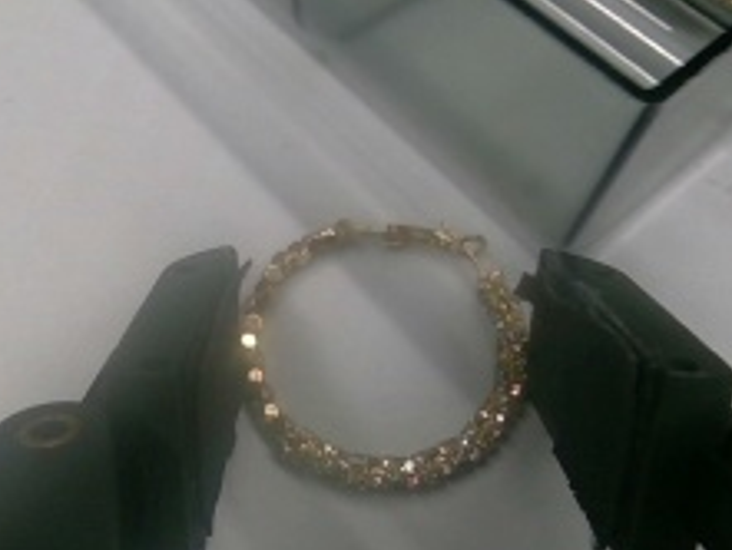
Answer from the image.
1. Would you say point [31, 425] or point [399, 531] is farther from the camera? Return JSON.
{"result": "point [399, 531]"}
2. How far away from the viewer does point [197, 243] sit? I need it in m. Return JSON.
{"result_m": 0.118}
3. What distance separates point [475, 359] from point [31, 425]? I need it in m. Return JSON.
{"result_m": 0.066}
